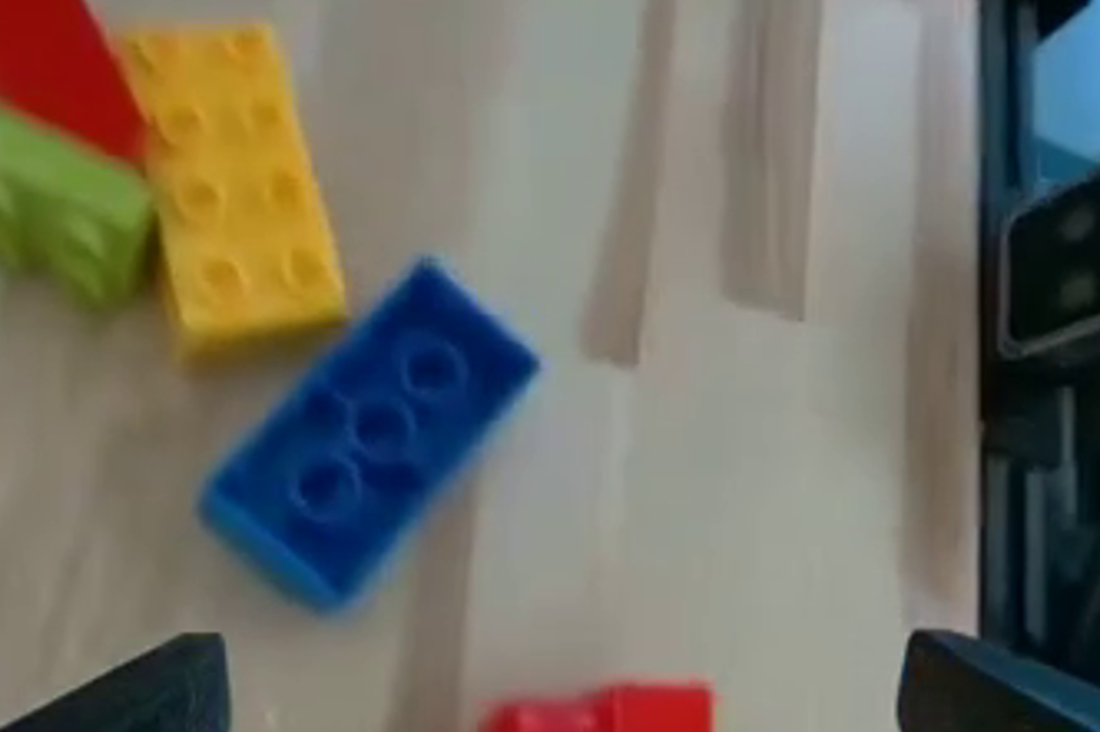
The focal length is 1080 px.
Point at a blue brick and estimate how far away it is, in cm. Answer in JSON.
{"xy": [356, 452], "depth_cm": 19.6}
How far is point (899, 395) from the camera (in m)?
0.269
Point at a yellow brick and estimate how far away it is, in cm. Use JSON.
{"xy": [236, 193], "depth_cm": 20.1}
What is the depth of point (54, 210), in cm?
18.3
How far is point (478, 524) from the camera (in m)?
0.223
